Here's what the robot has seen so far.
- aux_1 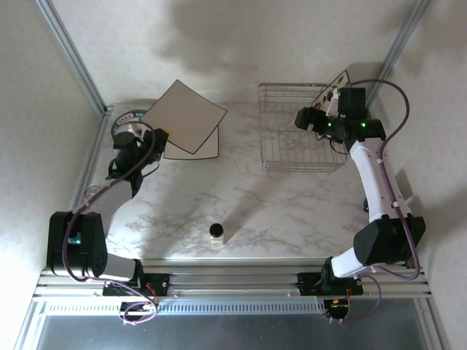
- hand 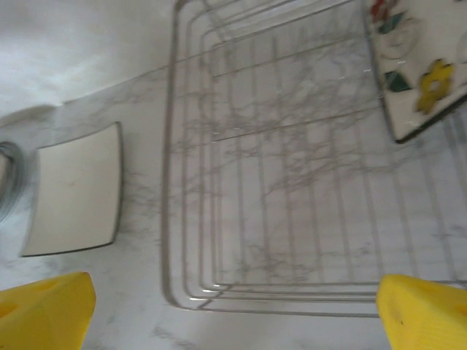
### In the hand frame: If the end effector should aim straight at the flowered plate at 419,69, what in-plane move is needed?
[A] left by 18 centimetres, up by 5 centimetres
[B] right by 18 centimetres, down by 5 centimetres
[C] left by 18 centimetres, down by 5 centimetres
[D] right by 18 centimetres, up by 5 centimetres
[D]

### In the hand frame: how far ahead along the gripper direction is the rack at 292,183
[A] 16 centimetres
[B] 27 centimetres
[B]

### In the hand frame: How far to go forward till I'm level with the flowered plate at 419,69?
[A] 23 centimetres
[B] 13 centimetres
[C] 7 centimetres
[A]

